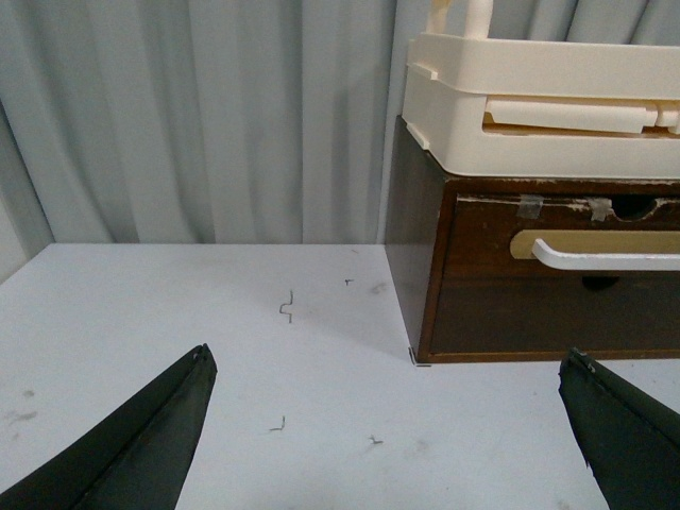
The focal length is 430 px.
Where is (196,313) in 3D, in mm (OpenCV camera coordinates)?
(-183, 67, 539)

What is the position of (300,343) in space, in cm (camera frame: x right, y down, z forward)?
(-4.6, 9.6, 49.3)

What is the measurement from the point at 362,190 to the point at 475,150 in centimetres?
31.5

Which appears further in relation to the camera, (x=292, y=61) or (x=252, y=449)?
(x=292, y=61)

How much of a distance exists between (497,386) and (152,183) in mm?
536

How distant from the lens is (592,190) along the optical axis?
1.194 feet

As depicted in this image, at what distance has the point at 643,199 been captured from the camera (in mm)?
379

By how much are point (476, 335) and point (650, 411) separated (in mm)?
377

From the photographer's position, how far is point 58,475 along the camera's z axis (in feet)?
0.21

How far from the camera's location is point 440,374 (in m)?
0.45

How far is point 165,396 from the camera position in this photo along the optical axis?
8.0 cm

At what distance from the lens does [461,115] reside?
0.34m

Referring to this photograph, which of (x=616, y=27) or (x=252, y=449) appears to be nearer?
(x=252, y=449)

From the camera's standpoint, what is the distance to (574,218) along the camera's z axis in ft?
1.23

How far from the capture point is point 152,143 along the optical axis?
23.21 inches

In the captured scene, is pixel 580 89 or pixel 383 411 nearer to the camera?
pixel 580 89

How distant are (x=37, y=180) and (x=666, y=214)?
782 millimetres

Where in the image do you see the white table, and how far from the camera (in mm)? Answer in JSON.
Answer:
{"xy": [266, 318], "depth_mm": 535}
